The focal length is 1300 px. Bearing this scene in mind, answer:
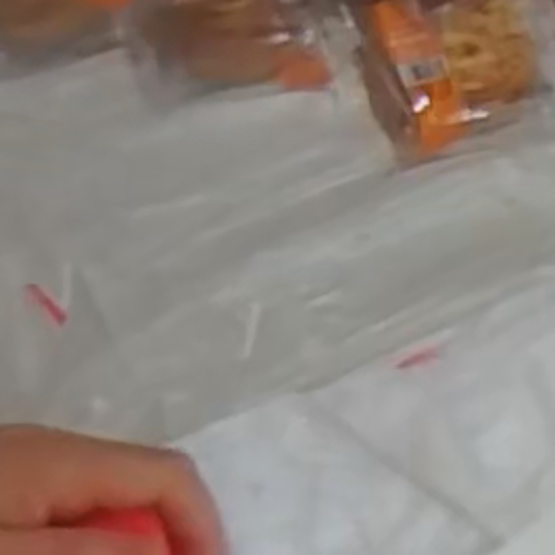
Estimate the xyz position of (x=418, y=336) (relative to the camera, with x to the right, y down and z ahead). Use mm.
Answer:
(66, 28, 607)

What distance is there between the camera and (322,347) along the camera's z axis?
0.603 m

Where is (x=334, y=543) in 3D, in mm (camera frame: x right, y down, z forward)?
(25, 113, 558)

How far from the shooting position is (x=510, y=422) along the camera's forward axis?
1.925ft

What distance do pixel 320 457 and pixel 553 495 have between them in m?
0.103

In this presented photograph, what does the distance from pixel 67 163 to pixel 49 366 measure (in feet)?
0.364

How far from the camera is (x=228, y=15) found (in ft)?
2.207

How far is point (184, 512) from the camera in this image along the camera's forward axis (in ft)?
1.354

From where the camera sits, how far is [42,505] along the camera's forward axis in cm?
40.4

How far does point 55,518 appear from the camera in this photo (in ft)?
1.324

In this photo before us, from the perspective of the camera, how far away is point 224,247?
2.036 feet

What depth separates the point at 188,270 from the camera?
2.001 ft

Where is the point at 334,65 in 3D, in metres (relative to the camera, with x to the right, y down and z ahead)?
(0.031, -0.113, 0.686)

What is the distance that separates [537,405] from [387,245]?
0.107 metres

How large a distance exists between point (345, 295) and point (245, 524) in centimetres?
12.1

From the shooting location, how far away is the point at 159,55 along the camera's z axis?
67.9cm

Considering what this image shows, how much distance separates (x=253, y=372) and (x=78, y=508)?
0.195 meters

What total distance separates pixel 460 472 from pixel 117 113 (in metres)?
0.252
